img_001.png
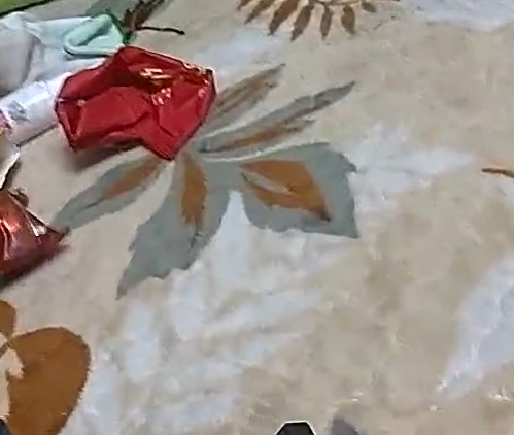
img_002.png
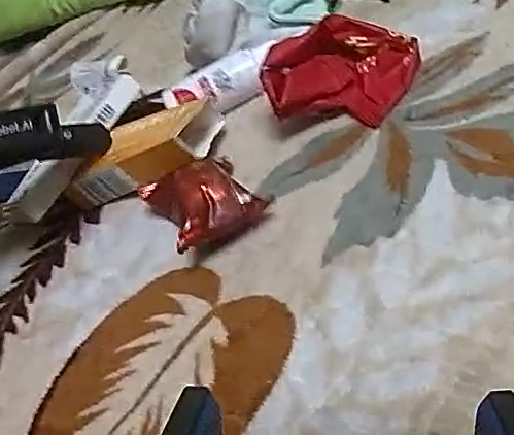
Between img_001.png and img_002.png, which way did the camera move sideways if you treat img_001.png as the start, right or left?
left
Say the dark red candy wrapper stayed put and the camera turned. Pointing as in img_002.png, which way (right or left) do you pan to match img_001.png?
right
